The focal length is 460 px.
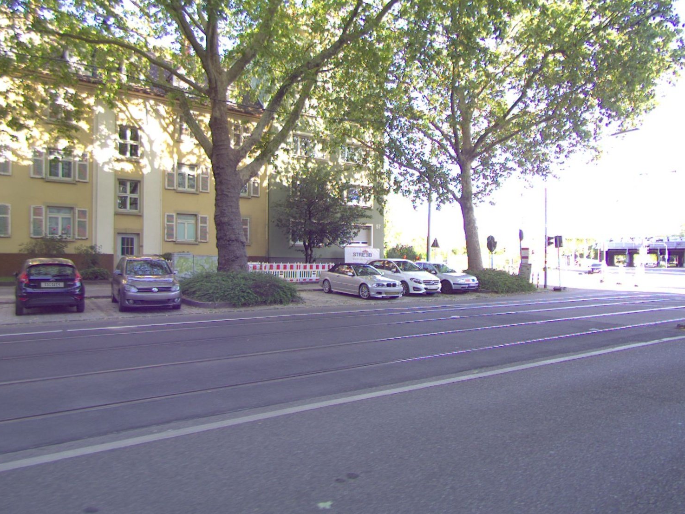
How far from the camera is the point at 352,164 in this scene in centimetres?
2815

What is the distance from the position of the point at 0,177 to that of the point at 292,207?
14.7 meters

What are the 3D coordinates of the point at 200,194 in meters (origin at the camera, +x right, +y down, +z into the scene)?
(-8.71, -3.69, 27.40)

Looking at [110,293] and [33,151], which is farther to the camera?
[33,151]

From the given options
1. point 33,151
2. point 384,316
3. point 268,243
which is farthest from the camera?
point 268,243

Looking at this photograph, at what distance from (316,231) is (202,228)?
7.02m

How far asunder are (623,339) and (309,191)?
734 inches

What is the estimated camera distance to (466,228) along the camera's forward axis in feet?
83.1

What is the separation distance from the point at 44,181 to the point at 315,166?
16.5 meters

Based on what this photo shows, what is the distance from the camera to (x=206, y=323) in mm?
9883

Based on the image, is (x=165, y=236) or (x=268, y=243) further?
(x=268, y=243)

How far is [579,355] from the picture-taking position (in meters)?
7.25

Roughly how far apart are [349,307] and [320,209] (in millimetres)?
13701

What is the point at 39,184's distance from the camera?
73.3 feet

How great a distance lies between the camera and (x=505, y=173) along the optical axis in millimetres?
33729

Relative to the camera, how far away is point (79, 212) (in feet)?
76.8

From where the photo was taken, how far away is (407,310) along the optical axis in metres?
12.8

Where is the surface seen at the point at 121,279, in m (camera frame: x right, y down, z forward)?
(-6.32, 0.62, 12.66)

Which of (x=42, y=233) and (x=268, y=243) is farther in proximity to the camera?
(x=268, y=243)

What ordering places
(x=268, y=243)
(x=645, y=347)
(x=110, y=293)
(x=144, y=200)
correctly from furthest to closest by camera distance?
(x=268, y=243)
(x=144, y=200)
(x=110, y=293)
(x=645, y=347)

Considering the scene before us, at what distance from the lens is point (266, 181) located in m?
29.8

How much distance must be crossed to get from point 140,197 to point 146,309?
14.2 m

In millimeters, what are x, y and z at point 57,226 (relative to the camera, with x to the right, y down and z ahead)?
(-14952, -1547, 23005)
